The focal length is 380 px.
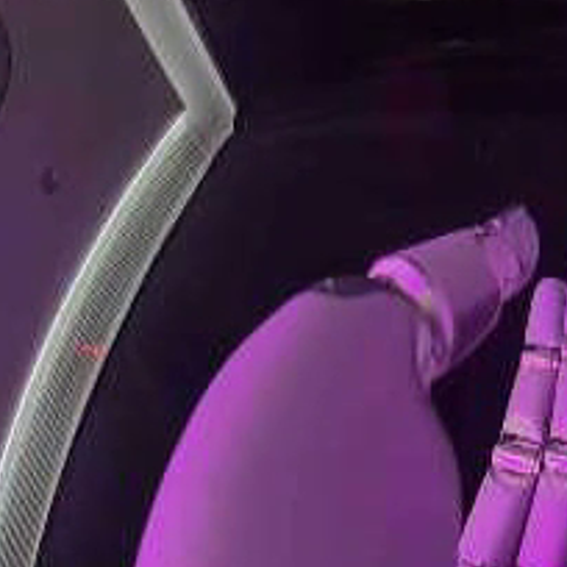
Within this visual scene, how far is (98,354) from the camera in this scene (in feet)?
4.013

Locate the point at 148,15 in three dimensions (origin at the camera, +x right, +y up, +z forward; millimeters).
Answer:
(-647, 915, 1549)

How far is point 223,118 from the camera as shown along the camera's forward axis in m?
1.678

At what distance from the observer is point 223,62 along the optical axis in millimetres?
1724

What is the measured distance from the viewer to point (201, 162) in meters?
1.576

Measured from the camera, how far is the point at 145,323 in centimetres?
119.8

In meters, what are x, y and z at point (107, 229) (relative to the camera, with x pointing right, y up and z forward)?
(-0.633, 0.163, 1.334)

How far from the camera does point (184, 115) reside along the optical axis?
1586 millimetres

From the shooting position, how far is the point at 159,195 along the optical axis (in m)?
1.453

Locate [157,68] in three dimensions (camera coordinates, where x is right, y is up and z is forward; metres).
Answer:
(-0.575, 0.718, 1.561)

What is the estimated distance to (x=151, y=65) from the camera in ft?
5.081

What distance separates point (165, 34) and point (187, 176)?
1.812 feet

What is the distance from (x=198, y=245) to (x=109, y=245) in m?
0.365

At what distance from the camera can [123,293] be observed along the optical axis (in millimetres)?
1308
